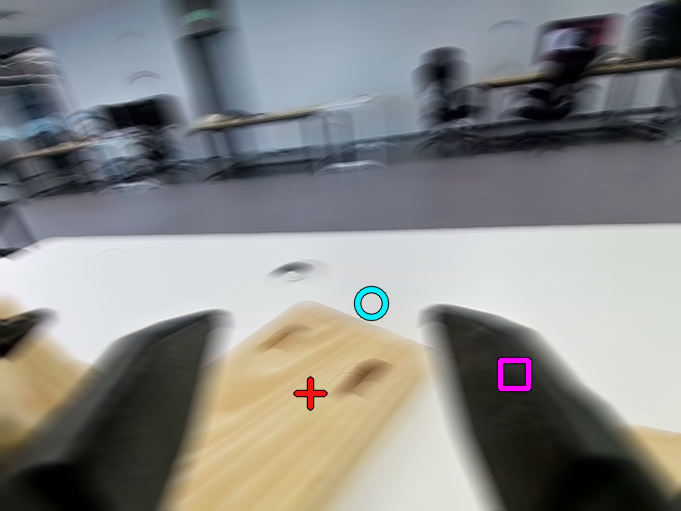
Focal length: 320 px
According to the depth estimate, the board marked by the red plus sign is 0.20 metres from the camera.
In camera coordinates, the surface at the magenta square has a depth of 0.06 metres.
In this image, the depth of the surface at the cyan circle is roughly 0.32 metres.
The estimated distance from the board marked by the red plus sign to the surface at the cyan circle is 0.14 metres.
